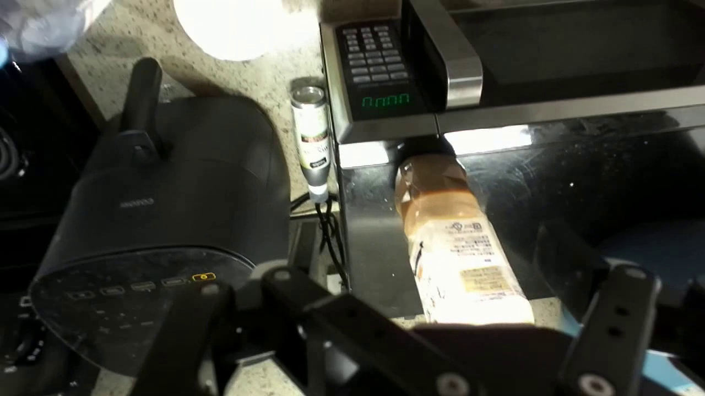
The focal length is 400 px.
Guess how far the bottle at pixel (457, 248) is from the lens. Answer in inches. 11.0 in
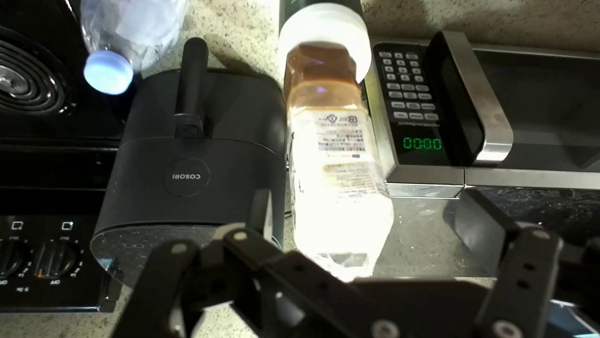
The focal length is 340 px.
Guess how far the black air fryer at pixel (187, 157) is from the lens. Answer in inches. 18.1 in
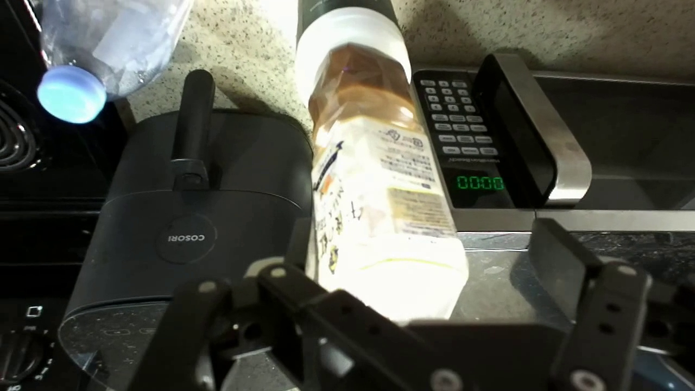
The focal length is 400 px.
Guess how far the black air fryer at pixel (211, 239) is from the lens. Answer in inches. 16.0 in
